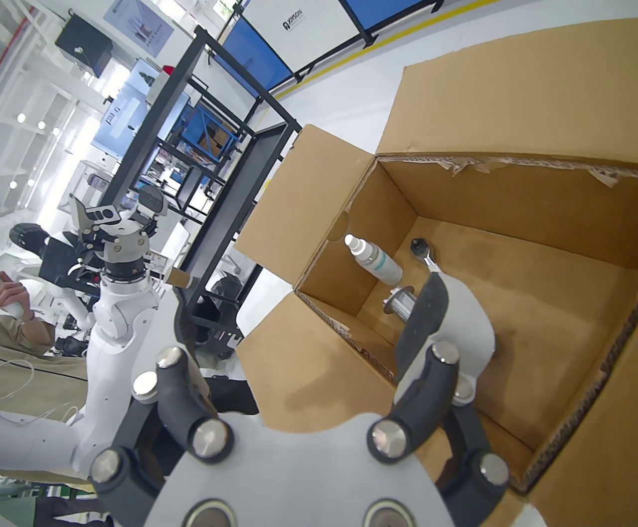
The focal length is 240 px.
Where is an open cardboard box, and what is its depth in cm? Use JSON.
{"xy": [498, 89], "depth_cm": 22.2}
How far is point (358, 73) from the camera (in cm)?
220.9
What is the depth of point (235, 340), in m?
1.753
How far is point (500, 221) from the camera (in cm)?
29.7
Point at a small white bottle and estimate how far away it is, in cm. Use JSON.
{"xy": [376, 258], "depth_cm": 35.5}
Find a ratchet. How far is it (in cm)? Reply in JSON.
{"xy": [422, 252], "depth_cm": 39.0}
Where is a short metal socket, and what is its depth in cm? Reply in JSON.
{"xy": [398, 301], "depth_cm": 34.8}
